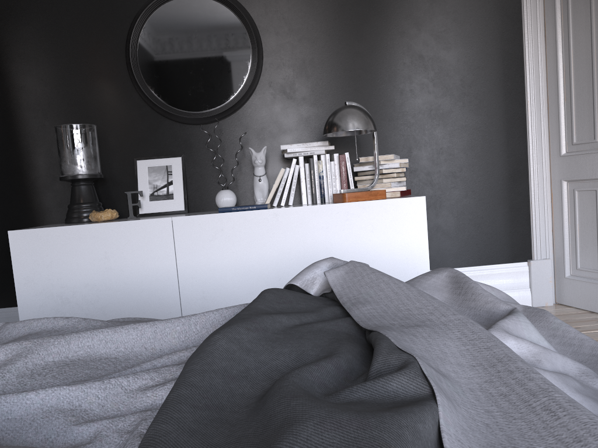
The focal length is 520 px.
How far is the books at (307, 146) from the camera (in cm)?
339.8
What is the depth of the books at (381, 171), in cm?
339.7
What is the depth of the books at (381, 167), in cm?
339.9
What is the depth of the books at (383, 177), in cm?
340.8
